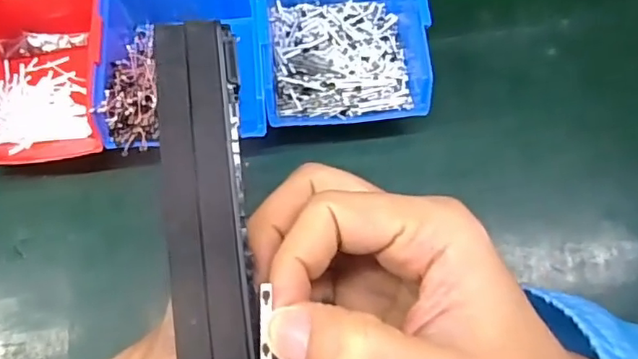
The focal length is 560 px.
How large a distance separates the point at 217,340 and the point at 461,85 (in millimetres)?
349

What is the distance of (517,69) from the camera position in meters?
0.472

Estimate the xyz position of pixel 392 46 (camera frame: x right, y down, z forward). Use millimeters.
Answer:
(60, -109, 459)

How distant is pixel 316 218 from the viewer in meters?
0.192

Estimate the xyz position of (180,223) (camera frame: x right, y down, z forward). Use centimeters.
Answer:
(-4.5, 1.4, 18.2)

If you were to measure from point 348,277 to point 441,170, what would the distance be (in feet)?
0.825

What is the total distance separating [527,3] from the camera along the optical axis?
0.501 meters

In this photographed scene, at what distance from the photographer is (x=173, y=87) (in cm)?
19.1

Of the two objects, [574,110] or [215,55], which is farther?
[574,110]

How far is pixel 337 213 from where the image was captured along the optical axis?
0.635 ft

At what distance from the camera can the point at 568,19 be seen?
493 mm

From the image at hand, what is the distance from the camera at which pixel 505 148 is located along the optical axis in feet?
1.466

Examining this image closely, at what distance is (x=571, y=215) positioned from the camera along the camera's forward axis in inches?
17.15

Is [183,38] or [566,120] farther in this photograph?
[566,120]

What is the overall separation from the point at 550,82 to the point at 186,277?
1.273ft

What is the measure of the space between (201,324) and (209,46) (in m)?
0.094

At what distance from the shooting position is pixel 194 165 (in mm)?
187

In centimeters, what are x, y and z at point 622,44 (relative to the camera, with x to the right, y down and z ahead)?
(25.1, -11.2, 47.1)

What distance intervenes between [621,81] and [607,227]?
0.125m
